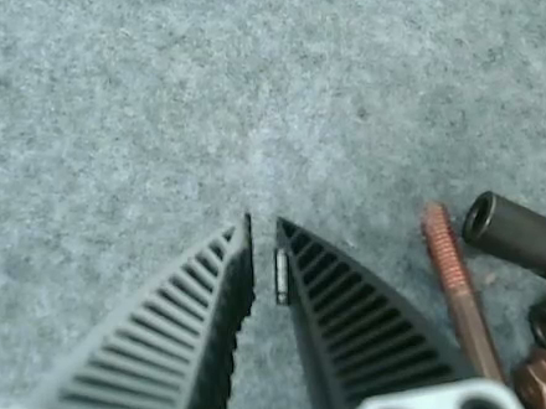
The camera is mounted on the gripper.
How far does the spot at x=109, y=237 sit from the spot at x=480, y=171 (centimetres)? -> 11.6
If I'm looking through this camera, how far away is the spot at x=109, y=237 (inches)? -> 6.4
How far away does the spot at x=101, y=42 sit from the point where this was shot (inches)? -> 7.0
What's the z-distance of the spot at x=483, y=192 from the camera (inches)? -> 6.5
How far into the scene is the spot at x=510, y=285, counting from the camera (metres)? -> 0.165
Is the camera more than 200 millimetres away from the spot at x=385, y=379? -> no
